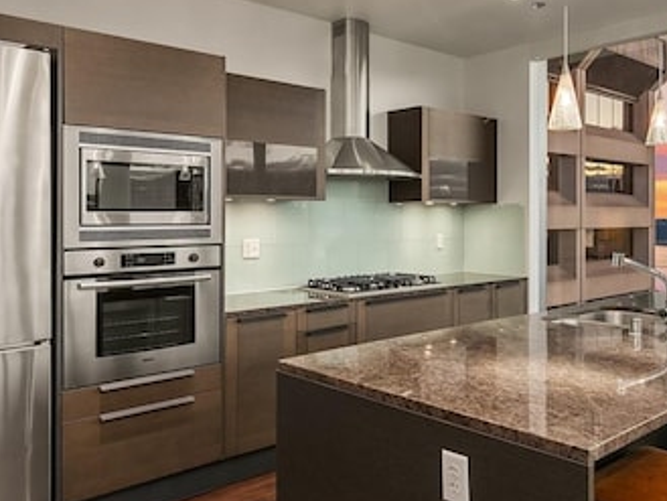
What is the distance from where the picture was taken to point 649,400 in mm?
1525

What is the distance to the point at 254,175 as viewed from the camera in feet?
12.8

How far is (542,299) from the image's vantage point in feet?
16.8

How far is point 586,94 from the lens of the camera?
195 inches

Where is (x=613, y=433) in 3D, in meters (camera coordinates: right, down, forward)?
(0.57, 0.37, 1.30)

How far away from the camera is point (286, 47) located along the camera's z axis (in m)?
4.43

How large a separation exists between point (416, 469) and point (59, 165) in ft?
6.88

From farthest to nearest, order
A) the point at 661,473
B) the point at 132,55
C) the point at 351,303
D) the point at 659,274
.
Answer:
the point at 351,303
the point at 132,55
the point at 659,274
the point at 661,473

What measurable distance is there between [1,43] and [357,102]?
2.28 metres

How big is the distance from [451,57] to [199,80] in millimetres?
2647

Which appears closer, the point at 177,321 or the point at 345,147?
the point at 177,321

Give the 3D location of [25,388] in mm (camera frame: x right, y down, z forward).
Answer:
(-1213, 557, 2877)

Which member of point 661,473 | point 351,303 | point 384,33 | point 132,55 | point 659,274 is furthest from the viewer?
point 384,33

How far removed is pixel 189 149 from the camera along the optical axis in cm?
340

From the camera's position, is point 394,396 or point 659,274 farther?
point 659,274

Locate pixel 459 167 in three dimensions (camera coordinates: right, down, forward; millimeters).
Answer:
(930, -604, 4905)

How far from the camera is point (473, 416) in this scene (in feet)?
4.82

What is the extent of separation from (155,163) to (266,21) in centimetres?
151

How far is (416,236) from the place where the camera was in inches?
204

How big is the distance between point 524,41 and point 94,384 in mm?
3724

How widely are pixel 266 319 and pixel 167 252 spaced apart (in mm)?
657

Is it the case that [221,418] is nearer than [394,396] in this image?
No

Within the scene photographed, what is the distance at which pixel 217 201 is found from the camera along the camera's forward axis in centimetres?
348
